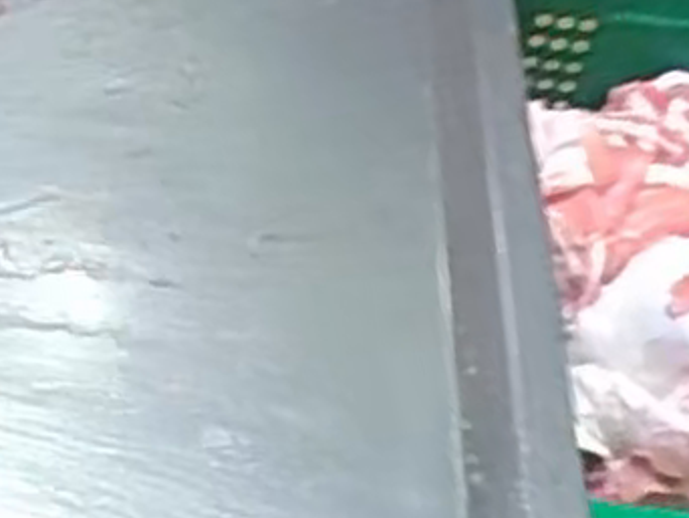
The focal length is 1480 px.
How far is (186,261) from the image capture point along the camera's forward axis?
31.03 inches

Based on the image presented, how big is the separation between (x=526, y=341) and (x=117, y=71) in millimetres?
314

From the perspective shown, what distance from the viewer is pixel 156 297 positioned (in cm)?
76.5

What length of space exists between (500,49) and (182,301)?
289mm

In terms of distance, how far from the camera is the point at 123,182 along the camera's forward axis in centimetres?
83.3

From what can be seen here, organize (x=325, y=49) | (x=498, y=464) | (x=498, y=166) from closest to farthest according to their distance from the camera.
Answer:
(x=498, y=464), (x=498, y=166), (x=325, y=49)

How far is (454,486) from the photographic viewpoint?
703 millimetres

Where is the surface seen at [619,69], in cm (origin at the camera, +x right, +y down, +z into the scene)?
(22.1, -15.3, 125.5)

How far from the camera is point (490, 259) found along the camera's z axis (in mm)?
787

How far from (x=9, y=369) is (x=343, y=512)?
177 mm

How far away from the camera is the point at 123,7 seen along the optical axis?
0.95m

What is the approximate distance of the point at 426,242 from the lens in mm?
803

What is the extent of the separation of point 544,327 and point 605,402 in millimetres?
161

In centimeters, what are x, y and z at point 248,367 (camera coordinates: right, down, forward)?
(-4.7, 5.3, 72.4)

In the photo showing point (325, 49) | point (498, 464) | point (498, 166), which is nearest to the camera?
point (498, 464)

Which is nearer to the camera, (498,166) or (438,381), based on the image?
(438,381)

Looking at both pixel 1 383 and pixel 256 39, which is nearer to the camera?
pixel 1 383

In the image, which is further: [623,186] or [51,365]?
[623,186]

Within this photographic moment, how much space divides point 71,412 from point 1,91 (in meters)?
0.26

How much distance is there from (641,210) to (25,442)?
1.478 ft

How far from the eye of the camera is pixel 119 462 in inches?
26.85

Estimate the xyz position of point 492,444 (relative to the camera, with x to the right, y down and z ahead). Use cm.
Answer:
(6.9, 8.7, 70.6)

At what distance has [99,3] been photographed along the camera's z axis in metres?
0.95
